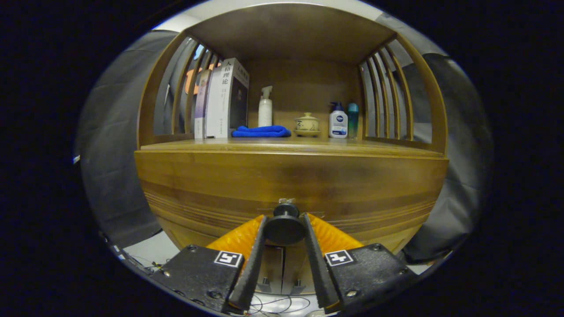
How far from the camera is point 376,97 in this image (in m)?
0.325

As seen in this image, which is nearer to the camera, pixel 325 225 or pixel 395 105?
pixel 325 225

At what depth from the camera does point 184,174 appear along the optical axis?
13.9 cm

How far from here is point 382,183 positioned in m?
0.130

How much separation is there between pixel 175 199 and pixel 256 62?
573mm

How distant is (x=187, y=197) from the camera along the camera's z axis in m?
0.146

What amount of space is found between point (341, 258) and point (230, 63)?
0.463m

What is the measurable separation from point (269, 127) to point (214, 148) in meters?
0.215

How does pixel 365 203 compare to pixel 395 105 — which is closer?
pixel 365 203

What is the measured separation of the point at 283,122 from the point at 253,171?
377 millimetres

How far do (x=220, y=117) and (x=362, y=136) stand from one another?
459 mm

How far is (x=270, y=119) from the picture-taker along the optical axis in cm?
43.2

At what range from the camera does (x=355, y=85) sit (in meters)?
0.416

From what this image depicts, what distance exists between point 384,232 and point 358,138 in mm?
388

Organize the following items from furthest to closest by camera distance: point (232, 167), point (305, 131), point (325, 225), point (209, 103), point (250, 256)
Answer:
1. point (305, 131)
2. point (209, 103)
3. point (232, 167)
4. point (325, 225)
5. point (250, 256)

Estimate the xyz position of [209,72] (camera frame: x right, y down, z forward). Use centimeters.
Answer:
(-21.7, -28.7, 27.8)

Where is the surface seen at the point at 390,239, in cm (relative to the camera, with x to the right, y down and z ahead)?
(17.6, 15.4, 14.9)

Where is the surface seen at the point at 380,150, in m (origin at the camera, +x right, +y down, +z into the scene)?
(0.105, -0.013, 0.133)

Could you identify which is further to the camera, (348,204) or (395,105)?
(395,105)

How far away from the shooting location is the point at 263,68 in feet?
1.391

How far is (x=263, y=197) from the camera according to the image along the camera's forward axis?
14.0cm

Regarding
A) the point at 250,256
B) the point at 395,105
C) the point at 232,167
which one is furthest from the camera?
the point at 395,105

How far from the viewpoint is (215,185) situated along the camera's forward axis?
0.459ft
